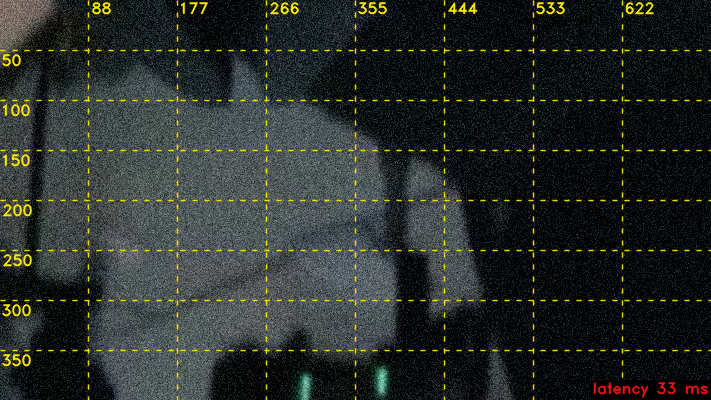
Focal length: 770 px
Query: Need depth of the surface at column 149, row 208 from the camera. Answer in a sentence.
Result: The range from the camera to the surface at column 149, row 208 is 253 centimeters.
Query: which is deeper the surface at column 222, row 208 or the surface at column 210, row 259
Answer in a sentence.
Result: Of the surface at column 222, row 208 and the surface at column 210, row 259, the more distant from the viewpoint is the surface at column 210, row 259.
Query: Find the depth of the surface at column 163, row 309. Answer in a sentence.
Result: The depth of the surface at column 163, row 309 is 349 centimeters.
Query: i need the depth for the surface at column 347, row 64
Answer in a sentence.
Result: The camera is separated from the surface at column 347, row 64 by 82 centimeters.
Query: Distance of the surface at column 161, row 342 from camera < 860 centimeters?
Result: yes
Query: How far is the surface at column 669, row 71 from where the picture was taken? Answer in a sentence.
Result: The camera is separated from the surface at column 669, row 71 by 83 centimeters.
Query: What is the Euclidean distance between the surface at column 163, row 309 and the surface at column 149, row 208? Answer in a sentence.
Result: The 3D distance between the surface at column 163, row 309 and the surface at column 149, row 208 comes to 109 centimeters.
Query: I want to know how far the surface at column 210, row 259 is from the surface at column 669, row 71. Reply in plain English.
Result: Straight-line distance, the surface at column 210, row 259 to the surface at column 669, row 71: 242 centimeters.
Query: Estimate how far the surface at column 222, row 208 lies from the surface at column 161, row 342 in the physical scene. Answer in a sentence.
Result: The distance of the surface at column 161, row 342 from the surface at column 222, row 208 is about 142 centimeters.
